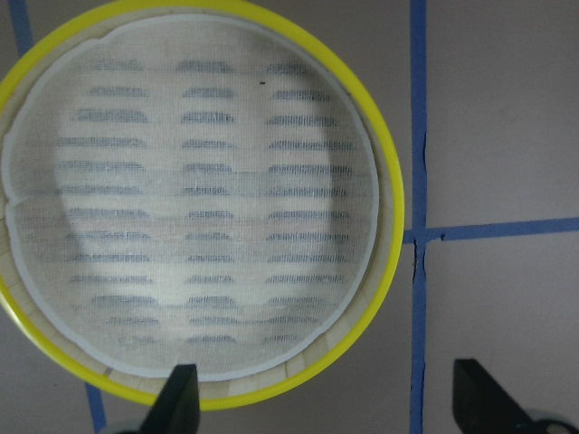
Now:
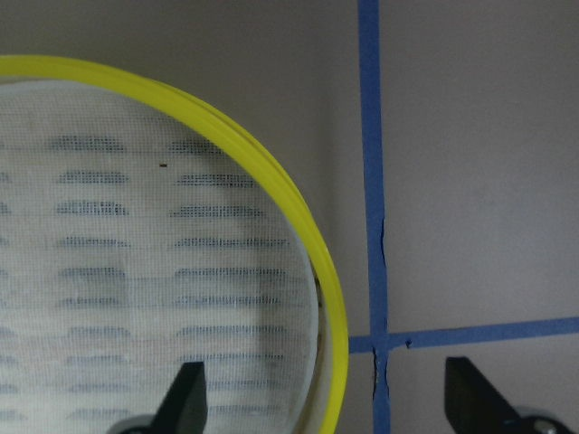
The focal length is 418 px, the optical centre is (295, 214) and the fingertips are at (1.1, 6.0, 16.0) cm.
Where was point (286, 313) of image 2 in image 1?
[352, 201]
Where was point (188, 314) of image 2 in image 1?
[278, 201]
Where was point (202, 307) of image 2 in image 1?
[288, 196]
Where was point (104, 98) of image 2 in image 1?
[221, 28]
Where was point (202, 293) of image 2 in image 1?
[288, 184]
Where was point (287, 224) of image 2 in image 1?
[356, 129]
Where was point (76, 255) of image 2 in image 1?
[196, 153]
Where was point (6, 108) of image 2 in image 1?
[149, 37]
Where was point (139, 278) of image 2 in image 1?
[242, 172]
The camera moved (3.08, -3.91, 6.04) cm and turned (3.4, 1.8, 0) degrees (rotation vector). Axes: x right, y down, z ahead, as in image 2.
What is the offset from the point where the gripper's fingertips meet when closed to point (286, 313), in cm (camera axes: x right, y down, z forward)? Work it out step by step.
Match in image 1: (352, 201)
Lens distortion: small
Without the rotation = (352, 201) rotated by (-3.4, -1.8, 0) degrees = (339, 226)
Parallax in y = 226 − 313 = -87 px
Pixels from centre = 226 − 214 = 12 px
Depth = (focal length × move down − pixels from centre × move ahead) / parallax = (418 × (-3.91) − 12 × 6.04) / (-87) = (-1634.38 − 72.48) / (-87) = -1706.86 / (-87) = 19.6 cm
Right of the camera = (x − centre x) × depth / focal length = (286 − 295) × 19.6 / 418 = -0.4 cm
Down from the camera = (y − centre y) × depth / focal length = (313 − 214) × 19.6 / 418 = 4.6 cm
Offset = (right, down, depth) − fingertips = (-0.4, 4.6, 19.6) − (1.1, 6.0, 16.0) = (-1.5, -1.4, 3.6) cm
Is that point where the fingertips would close? no
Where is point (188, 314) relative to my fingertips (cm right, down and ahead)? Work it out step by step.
Match in image 1: (278, 201)
Lens distortion: small
Without the rotation = (278, 201) rotated by (-3.4, -1.8, 0) degrees = (265, 226)
Parallax in y = 226 − 314 = -88 px
Pixels from centre = 226 − 214 = 12 px
Depth = (focal length × move down − pixels from centre × move ahead) / parallax = (418 × (-3.91) − 12 × 6.04) / (-88) = (-1634.38 − 72.48) / (-88) = -1706.86 / (-88) = 19.4 cm
Right of the camera = (x − centre x) × depth / focal length = (188 − 295) × 19.4 / 418 = -5.0 cm
Down from the camera = (y − centre y) × depth / focal length = (314 − 214) × 19.4 / 418 = 4.6 cm
Offset = (right, down, depth) − fingertips = (-5.0, 4.6, 19.4) − (1.1, 6.0, 16.0) = (-6.1, -1.4, 3.4) cm
Is that point where the fingertips would close? no
